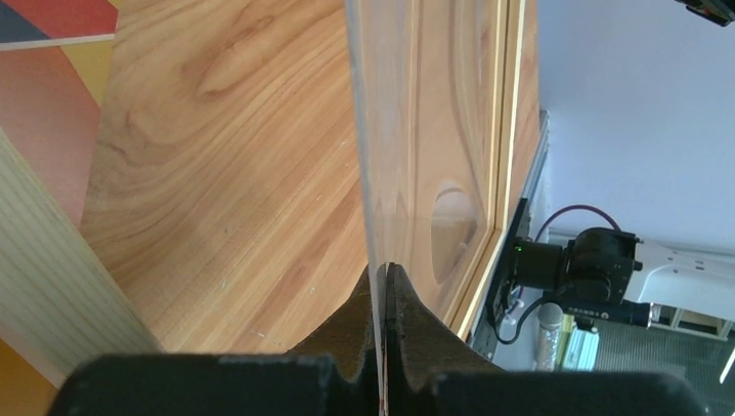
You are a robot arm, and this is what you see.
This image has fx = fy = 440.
<question>So how far away from us is the surface at (290,236) in this picture? I need it in inches. Answer in JSON.</question>
<answer>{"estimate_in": 7.7}</answer>
<question>The surface at (712,355) is how far from the camera? I need it in inches. Answer in JSON.</question>
<answer>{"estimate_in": 151.3}</answer>
<question>Distance of the surface at (263,71) from the lens? I need it in inches. Answer in JSON.</question>
<answer>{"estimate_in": 6.8}</answer>
<question>is the surface at (502,148) further away than 7 inches from cam
Answer in JSON.</question>
<answer>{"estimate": true}</answer>
<question>Based on this photo, what's the distance between the surface at (712,355) and the surface at (335,319)? I need it in inches. Answer in JSON.</question>
<answer>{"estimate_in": 200.9}</answer>
